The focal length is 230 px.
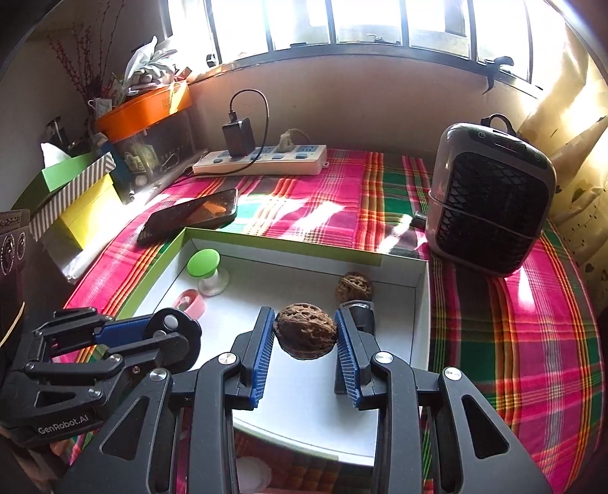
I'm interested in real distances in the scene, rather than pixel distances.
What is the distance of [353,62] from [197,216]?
1.295 feet

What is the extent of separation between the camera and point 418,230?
0.243 metres

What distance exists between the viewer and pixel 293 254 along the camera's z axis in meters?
0.207

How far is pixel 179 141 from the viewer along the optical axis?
1.614 ft

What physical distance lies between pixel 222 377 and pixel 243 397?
1.0cm

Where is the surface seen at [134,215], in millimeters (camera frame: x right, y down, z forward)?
(-323, -77, 363)

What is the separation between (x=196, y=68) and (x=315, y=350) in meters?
0.641

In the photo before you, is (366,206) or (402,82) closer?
(366,206)

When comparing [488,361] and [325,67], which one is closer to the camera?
[488,361]

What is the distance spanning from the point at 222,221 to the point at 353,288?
19.4 cm

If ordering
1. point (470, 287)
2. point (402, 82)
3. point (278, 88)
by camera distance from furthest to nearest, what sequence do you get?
point (278, 88) → point (402, 82) → point (470, 287)

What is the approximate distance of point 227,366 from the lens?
0.242 ft

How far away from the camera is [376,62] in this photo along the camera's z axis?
0.309 metres

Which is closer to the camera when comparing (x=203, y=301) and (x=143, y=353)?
(x=143, y=353)

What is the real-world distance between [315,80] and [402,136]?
8.17 inches

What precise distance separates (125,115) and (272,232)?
0.446 meters

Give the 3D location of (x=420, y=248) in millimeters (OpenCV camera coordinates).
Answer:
(122, -7, 221)

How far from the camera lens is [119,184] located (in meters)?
0.417

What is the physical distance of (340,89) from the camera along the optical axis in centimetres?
37.4

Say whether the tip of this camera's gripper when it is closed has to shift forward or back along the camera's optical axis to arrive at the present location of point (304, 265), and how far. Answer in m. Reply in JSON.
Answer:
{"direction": "forward", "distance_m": 0.083}

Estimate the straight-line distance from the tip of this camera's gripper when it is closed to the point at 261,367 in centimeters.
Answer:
5.2

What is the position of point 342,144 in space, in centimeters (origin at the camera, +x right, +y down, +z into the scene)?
(8.5, -23.6, 45.5)

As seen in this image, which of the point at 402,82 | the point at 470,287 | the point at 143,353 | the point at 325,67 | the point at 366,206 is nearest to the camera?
the point at 143,353

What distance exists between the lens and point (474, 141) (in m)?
0.125

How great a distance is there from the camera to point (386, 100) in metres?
0.357

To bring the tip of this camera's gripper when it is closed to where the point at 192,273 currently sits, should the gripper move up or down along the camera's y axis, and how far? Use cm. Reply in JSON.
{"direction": "up", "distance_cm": 2.0}

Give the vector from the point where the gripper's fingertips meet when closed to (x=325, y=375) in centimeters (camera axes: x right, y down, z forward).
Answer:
(1.5, 4.9, 2.0)
